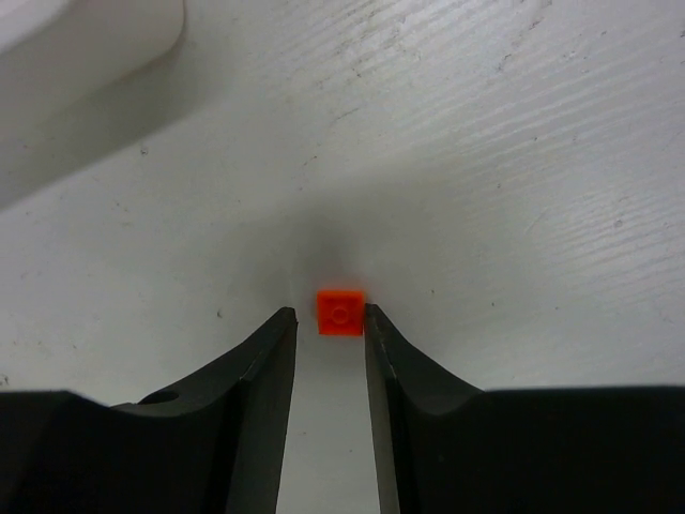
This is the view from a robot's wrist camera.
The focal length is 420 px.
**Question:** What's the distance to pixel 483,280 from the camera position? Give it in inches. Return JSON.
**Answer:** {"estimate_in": 5.7}

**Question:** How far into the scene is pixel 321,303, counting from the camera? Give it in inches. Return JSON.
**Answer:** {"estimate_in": 5.8}

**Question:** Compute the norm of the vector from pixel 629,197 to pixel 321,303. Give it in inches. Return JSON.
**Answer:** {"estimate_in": 4.1}

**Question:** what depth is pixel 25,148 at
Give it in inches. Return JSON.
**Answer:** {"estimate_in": 5.8}

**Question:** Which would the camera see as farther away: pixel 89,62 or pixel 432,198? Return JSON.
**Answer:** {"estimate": "pixel 432,198"}

